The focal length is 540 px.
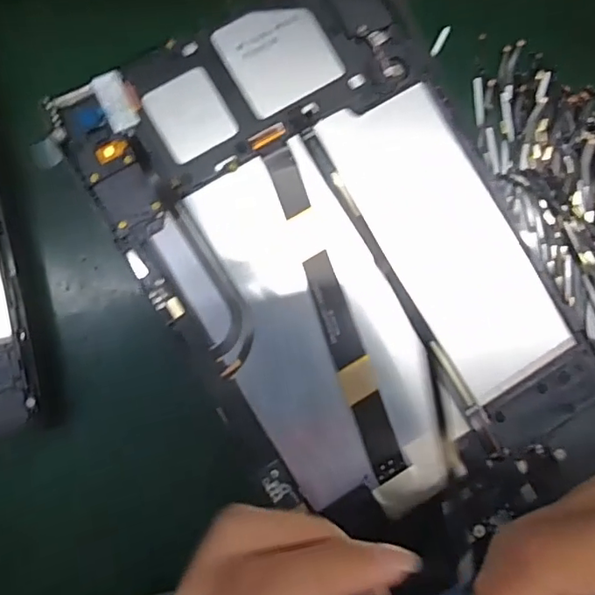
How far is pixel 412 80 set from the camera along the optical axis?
0.733ft

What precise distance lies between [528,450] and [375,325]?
0.083m

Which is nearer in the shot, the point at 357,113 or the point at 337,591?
the point at 337,591

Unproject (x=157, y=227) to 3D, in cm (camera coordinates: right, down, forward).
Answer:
(-5.6, -2.8, 21.6)

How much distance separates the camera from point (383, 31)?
22.1 cm

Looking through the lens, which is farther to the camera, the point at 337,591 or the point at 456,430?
the point at 456,430

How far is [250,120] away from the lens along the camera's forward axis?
21.9 centimetres

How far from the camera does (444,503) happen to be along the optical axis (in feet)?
0.733

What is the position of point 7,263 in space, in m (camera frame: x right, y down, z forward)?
(-0.155, -0.018, 0.292)

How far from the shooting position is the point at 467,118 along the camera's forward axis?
340 millimetres

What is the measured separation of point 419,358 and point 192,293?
0.097 meters

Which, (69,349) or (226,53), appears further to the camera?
(69,349)

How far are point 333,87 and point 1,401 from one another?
9.10 inches

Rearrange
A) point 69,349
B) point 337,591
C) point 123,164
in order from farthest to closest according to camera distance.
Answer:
point 69,349 > point 123,164 > point 337,591

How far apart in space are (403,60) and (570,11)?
0.226 m

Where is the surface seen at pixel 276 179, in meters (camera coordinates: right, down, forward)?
(-0.008, -0.048, 0.219)

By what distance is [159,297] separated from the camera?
0.215 m

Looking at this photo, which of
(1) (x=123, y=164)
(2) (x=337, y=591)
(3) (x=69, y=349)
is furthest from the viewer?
(3) (x=69, y=349)

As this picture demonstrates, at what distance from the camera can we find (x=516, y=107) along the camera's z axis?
0.338 meters

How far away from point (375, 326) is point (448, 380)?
0.123 ft

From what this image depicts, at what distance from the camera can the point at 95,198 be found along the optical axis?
214 mm

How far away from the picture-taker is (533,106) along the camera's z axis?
339 mm

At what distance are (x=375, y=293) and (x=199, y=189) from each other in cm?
8.4
